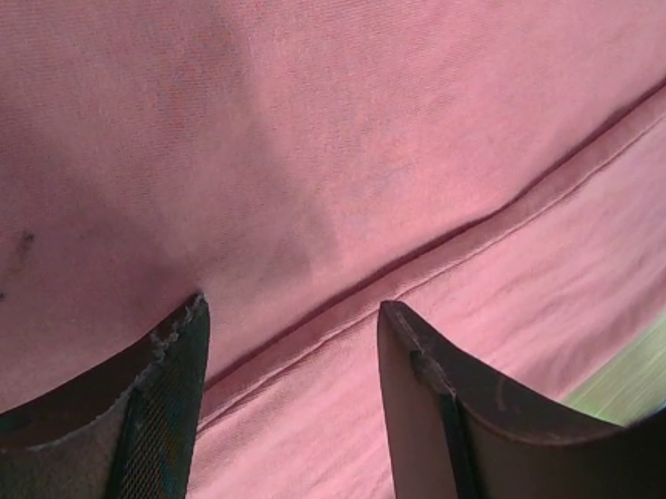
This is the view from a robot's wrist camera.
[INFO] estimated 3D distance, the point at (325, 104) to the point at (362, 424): 11.5 centimetres
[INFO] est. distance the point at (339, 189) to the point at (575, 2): 9.5 centimetres
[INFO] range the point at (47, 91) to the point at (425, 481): 9.2 centimetres
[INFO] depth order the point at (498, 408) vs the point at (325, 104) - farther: The point at (325, 104)
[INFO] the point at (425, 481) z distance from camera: 9.5 centimetres
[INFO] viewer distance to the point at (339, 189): 15.8 centimetres
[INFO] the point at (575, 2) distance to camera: 18.2 centimetres
